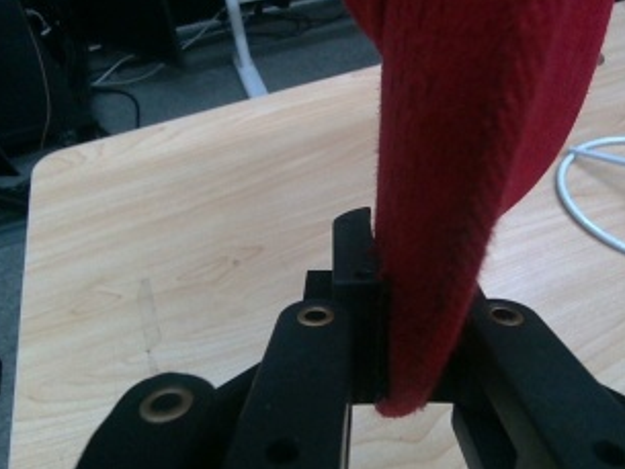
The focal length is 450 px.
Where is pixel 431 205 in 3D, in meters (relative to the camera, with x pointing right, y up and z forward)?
(0.018, 0.004, 0.067)

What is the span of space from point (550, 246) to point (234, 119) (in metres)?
0.299

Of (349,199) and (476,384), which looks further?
(349,199)

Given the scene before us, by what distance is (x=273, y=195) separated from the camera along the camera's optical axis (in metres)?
0.357

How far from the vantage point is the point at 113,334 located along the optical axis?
28.6 cm

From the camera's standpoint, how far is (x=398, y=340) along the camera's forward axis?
0.082 meters

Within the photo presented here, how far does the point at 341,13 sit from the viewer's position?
1.945 meters

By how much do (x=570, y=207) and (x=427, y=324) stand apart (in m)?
0.291

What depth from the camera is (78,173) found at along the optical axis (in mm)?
400

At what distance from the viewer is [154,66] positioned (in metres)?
1.776

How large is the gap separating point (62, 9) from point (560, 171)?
1.745 m

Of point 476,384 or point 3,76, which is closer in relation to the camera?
point 476,384

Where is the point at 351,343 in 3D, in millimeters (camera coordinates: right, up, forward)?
(6, -17, 70)

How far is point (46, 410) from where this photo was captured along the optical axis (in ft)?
0.847

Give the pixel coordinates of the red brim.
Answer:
(480, 140)

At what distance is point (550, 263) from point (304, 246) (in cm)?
16.7

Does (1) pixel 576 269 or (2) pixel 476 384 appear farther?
(1) pixel 576 269

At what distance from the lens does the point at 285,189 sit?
36.0 centimetres
